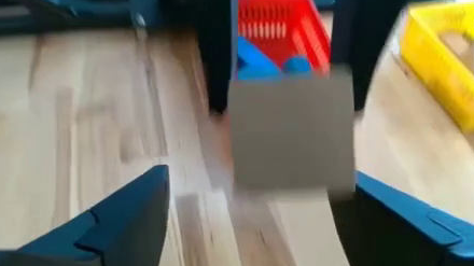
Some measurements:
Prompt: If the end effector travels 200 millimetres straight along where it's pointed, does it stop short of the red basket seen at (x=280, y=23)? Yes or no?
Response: Yes

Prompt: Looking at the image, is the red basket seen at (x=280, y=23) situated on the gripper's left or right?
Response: Right

